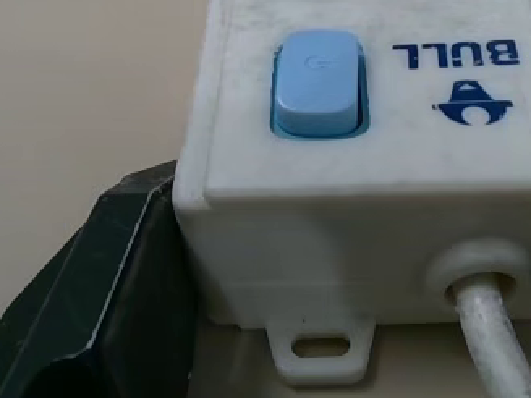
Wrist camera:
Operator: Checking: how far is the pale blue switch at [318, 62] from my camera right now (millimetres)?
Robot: The pale blue switch at [318, 62] sits about 85 millimetres away.
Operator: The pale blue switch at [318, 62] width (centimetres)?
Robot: That'd be about 1.1 centimetres.
